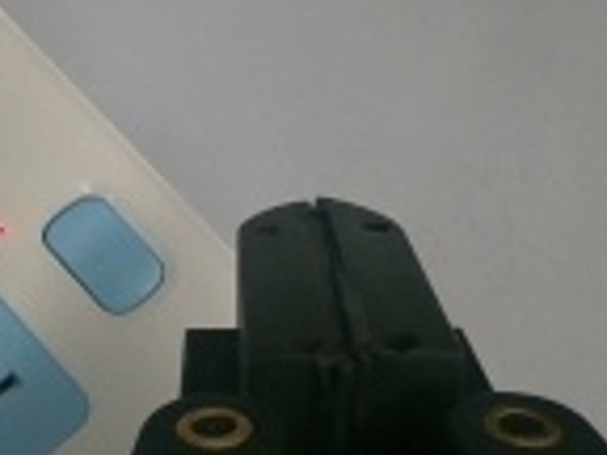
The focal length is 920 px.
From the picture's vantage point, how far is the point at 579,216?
0.646ft

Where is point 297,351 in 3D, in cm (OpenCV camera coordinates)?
(-0.1, 1.1, 7.9)

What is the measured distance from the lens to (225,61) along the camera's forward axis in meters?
0.19

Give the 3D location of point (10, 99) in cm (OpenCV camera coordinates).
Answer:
(-4.6, -2.0, 14.0)

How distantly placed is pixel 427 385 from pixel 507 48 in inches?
5.78

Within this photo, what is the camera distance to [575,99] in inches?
8.25

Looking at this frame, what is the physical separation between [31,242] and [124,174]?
0.02m

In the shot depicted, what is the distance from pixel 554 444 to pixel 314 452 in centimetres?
2.0

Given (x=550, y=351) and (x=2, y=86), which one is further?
(x=550, y=351)

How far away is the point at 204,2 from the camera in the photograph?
193 mm

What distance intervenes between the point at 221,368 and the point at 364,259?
0.70 inches

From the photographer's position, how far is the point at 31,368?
12.4cm

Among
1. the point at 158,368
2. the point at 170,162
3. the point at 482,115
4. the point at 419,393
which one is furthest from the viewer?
the point at 482,115

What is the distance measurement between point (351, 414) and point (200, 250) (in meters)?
0.07

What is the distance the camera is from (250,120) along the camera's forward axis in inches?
7.27

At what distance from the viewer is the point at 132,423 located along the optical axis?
12.5 cm

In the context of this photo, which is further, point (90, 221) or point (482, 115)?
point (482, 115)

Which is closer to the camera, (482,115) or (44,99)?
(44,99)

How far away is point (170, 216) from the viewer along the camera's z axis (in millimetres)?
140

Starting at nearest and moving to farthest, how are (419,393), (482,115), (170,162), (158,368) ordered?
(419,393), (158,368), (170,162), (482,115)

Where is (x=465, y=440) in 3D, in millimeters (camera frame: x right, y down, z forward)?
(12, 16, 70)

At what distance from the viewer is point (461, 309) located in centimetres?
18.0
